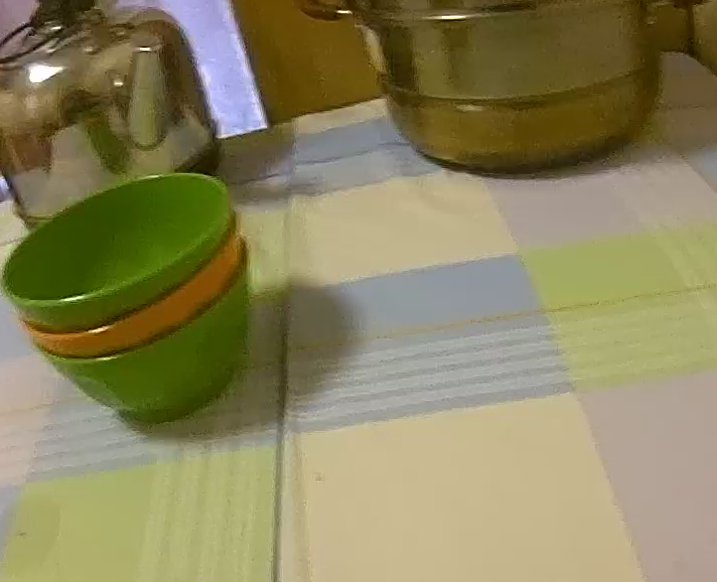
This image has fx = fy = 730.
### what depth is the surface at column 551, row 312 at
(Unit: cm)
46.7 cm.

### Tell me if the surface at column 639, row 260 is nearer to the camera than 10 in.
No.

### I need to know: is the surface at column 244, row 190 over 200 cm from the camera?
No.

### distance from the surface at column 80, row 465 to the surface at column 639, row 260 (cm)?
39.8 cm.

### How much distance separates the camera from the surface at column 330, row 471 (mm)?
399 mm.

